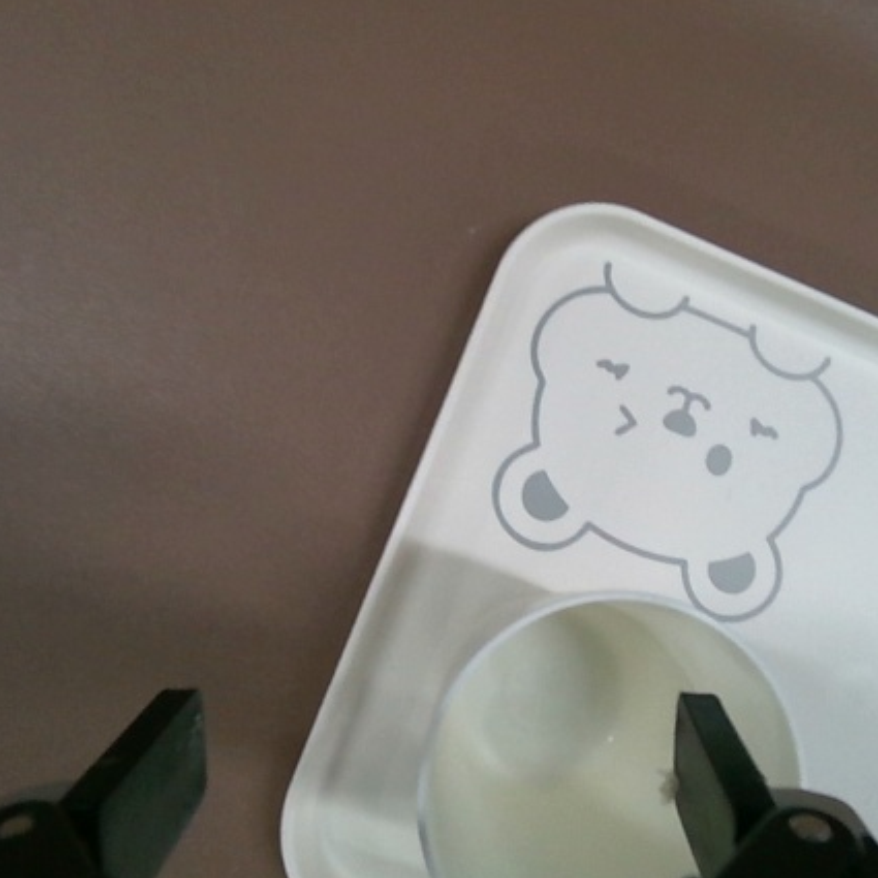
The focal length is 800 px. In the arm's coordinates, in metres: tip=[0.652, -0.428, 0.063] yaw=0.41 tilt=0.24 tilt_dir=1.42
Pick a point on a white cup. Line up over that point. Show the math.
White cup: at (550, 823)
Where the gripper would land: (426, 678)
Error right in the picture ≈ 0.033 m
Error up in the picture ≈ -0.038 m
Picture right, in the arm's axes = (cos(yaw), sin(yaw)) = (cos(0.41), sin(0.41)) = (0.917, 0.399)
Picture up, in the arm's axes = (-sin(yaw), cos(yaw)) = (-0.399, 0.917)
Move = error right · picture right + error up · picture up = 0.033 · (0.917, 0.399) + (-0.038) · (-0.399, 0.917) = (0.045, -0.022) m
New position = tip + move = (0.652, -0.428) + (0.045, -0.022) = (0.697, -0.450) m
Distance to move = √(0.045² + (-0.022)²) = 0.050 m
Lined up to begin with (within 0.02 m)? 0.050 ≥ 0.02, so no
